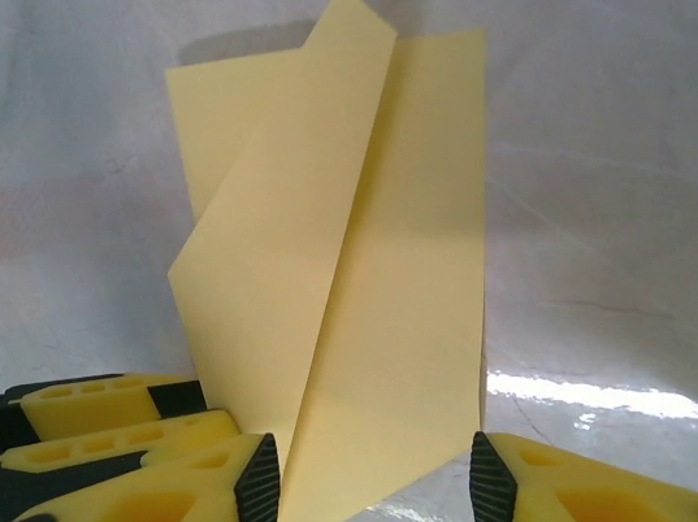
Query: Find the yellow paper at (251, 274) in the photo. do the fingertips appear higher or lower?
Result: lower
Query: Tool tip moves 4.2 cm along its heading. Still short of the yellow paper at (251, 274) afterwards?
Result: yes
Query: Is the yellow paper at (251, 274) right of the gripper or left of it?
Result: left
